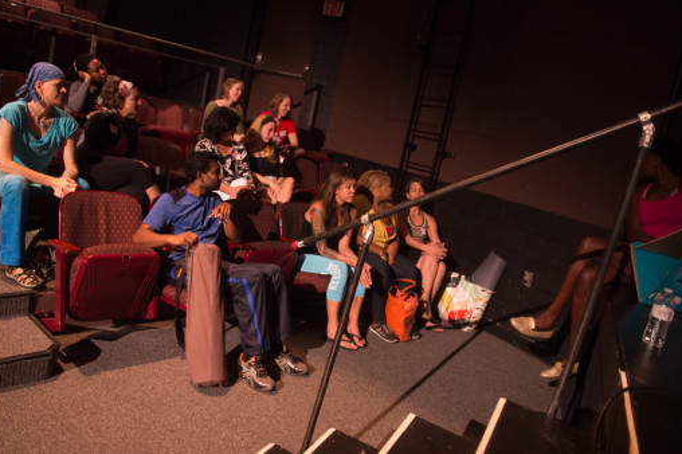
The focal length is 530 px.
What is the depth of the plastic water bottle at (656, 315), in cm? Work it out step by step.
Endpoints: (669, 289), (650, 348)
Real size ≈ 24.7 cm
Apparent size = √((669 − 650)² + (348 − 289)²) = 62 px
Depth = focal length × real size / apparent size = 530 × 24.7 / 62 = 211.1 cm
